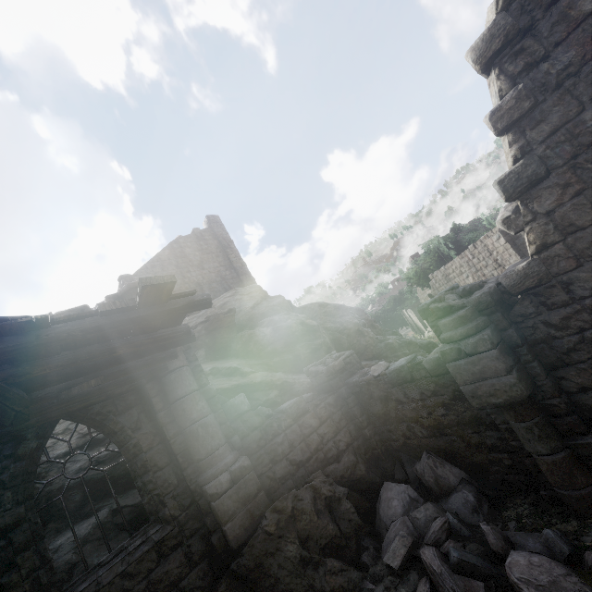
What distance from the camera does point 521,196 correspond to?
16.0 ft

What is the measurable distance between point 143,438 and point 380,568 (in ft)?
16.9

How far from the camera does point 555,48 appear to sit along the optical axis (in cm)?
417

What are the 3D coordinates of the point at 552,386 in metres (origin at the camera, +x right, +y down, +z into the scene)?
(4.37, 1.54, 5.04)

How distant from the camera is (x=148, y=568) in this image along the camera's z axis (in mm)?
5410

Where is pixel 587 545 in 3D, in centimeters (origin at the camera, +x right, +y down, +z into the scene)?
(434, 371, 440)

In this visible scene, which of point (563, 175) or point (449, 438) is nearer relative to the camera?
point (563, 175)

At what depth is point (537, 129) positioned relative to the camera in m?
4.52

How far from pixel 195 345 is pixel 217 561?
32.6ft

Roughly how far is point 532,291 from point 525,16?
4137 millimetres

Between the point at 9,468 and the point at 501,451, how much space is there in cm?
939

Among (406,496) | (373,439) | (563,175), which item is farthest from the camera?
(373,439)

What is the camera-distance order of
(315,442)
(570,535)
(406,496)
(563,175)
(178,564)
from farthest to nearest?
(315,442) → (406,496) → (178,564) → (570,535) → (563,175)

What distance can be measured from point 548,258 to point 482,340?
1.67m

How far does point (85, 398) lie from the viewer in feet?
17.8

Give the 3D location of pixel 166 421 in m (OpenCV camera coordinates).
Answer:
(-2.81, 2.71, 6.41)

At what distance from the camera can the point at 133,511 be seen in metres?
7.20

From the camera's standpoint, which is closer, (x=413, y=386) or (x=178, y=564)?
(x=178, y=564)

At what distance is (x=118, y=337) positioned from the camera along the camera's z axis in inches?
167

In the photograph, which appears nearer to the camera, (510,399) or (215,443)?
(510,399)

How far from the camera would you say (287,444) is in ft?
25.3

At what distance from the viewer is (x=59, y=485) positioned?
23.5 feet

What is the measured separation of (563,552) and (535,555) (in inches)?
21.2
